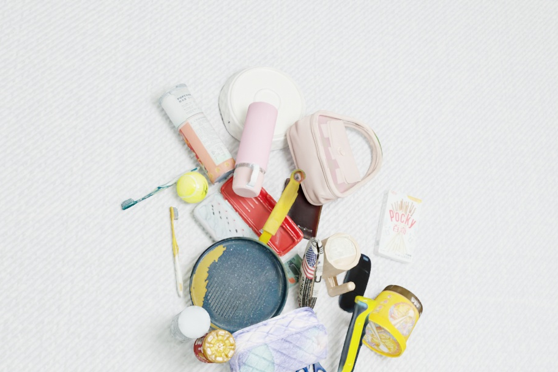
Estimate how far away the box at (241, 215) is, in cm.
118.4
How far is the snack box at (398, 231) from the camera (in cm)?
128.0
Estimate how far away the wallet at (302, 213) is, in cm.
123.7
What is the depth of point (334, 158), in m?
1.202
